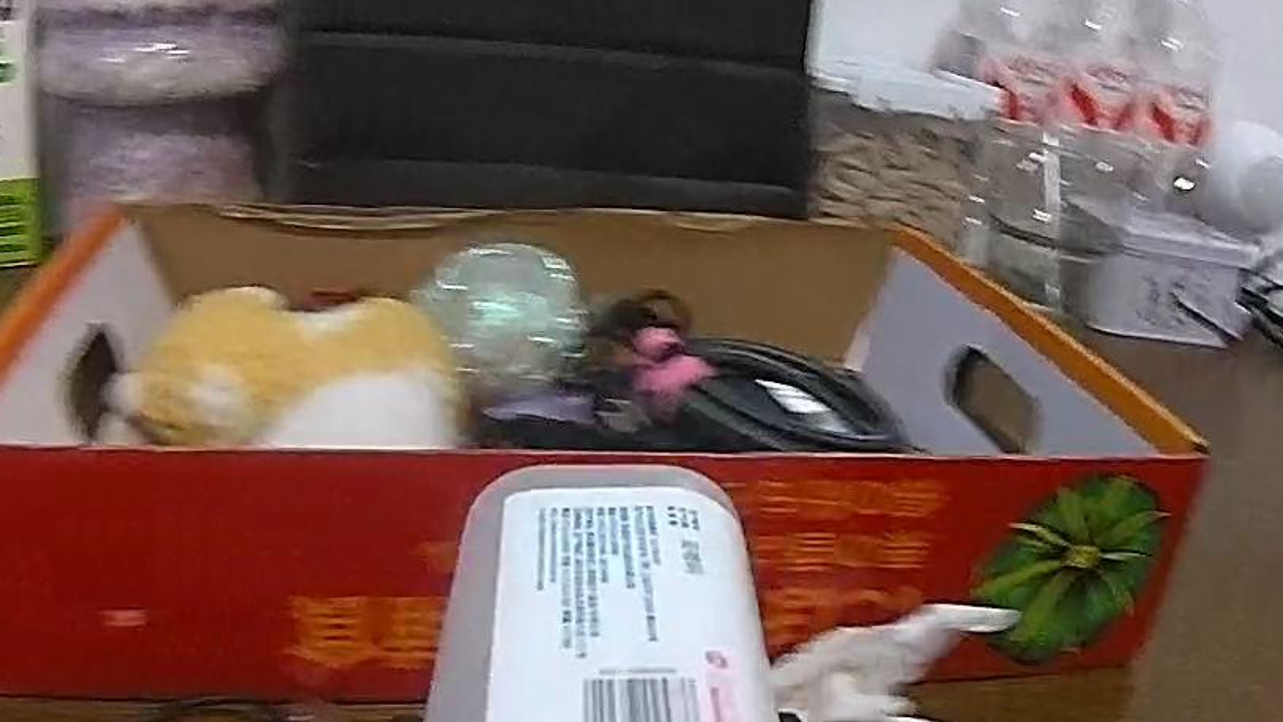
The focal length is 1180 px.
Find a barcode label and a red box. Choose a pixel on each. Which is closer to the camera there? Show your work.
Barcode label: at (620, 708), depth ≈ 11.5 cm
Red box: at (103, 566), depth ≈ 25.3 cm
Compare the depths: 11.5 < 25.3
Answer: barcode label
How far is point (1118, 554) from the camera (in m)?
0.301
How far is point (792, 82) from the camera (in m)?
0.577
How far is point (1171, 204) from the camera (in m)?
0.699
